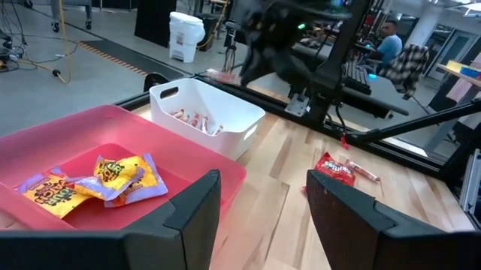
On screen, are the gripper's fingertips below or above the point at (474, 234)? Above.
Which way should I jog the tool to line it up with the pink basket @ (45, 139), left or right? Left.
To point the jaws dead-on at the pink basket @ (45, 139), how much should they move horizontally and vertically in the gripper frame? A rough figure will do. Left by 27 cm, then down by 5 cm.
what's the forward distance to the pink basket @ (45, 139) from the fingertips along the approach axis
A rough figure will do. Around 20 cm.
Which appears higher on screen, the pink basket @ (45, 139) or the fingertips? The pink basket @ (45, 139).
